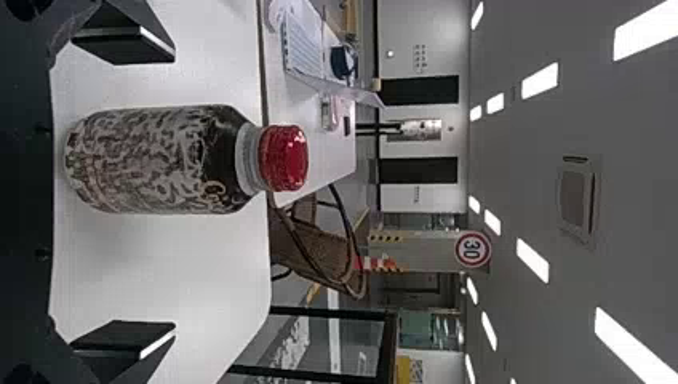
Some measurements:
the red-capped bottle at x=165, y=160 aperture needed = 61 mm
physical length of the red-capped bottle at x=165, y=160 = 136 mm
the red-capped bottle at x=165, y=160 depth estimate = 182 mm
